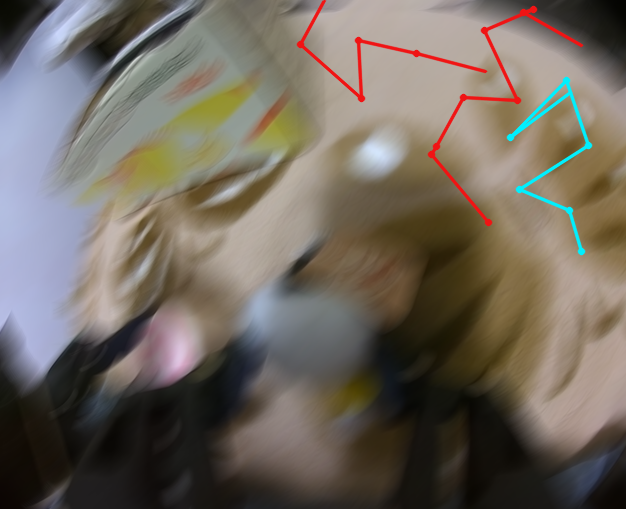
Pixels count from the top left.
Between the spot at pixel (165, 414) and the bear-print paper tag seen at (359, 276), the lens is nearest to the spot at pixel (165, 414).
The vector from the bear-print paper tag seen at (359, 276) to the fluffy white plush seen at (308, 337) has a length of 1.4 inches.
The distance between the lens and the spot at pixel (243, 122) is 4.5 inches.
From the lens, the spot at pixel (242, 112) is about 4.2 inches away.
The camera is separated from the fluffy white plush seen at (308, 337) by 3.6 inches.
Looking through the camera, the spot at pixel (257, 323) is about 3.9 inches away.
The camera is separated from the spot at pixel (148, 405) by 2.1 inches.
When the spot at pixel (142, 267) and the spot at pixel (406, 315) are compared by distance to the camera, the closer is the spot at pixel (406, 315).
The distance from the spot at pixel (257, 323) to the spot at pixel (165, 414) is 2.2 inches.
